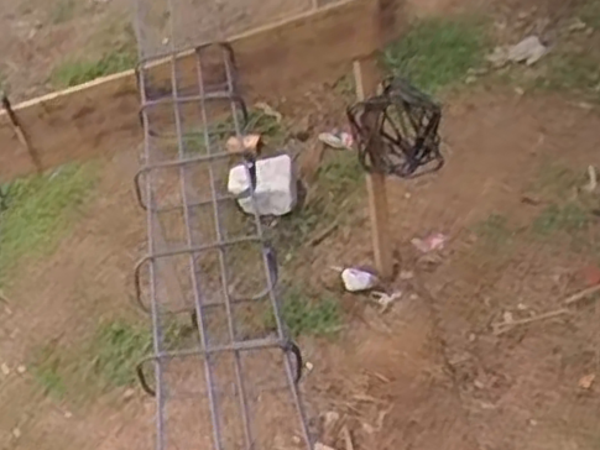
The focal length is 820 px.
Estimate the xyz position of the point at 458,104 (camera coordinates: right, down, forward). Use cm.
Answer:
(52.6, -40.1, 272.6)

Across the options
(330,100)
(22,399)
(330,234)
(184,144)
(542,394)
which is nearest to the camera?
(184,144)

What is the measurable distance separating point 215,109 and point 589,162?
130.0 centimetres

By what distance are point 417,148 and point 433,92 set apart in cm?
98.5

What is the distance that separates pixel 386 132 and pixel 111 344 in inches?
35.42

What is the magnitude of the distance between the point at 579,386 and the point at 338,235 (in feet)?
2.851

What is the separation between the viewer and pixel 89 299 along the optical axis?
229.9 cm

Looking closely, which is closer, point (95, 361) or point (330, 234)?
point (95, 361)

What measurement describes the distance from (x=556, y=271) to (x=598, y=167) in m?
0.394

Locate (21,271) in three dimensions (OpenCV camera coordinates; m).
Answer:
(-0.825, 0.138, 2.471)

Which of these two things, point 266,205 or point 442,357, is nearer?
point 442,357

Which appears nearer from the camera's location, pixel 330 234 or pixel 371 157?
pixel 371 157

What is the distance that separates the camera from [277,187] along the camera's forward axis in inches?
96.64

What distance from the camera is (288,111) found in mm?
2944

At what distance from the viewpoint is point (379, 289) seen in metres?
2.156

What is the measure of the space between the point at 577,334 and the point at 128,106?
1166 mm

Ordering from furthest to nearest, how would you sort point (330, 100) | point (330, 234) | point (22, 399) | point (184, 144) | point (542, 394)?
point (330, 100) > point (330, 234) > point (22, 399) > point (542, 394) > point (184, 144)

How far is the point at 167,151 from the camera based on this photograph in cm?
151.9

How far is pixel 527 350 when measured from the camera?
6.399 feet

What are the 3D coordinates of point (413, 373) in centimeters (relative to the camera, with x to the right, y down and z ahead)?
(27.3, 35.8, 197.2)

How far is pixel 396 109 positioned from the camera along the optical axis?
6.113ft

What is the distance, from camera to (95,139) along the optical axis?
1.683m

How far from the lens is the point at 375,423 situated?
184.8cm
